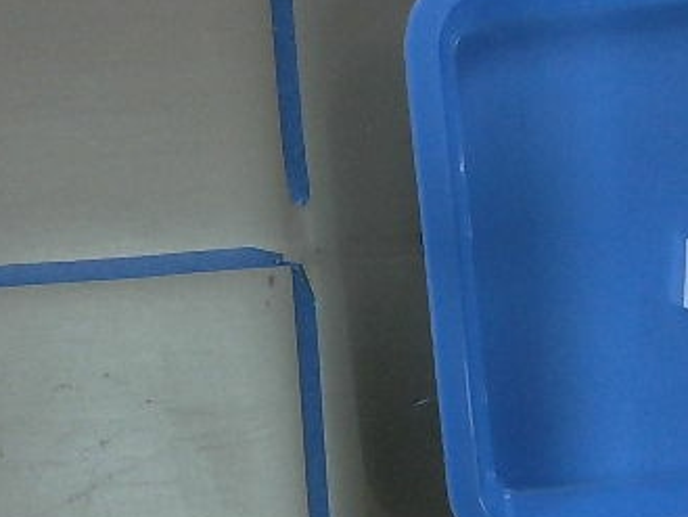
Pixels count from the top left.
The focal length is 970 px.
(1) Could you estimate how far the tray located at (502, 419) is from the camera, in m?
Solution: 0.46
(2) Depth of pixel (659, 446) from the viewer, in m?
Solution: 0.46
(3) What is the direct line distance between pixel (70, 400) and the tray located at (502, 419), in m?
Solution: 0.21
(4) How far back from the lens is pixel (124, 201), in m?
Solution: 0.45
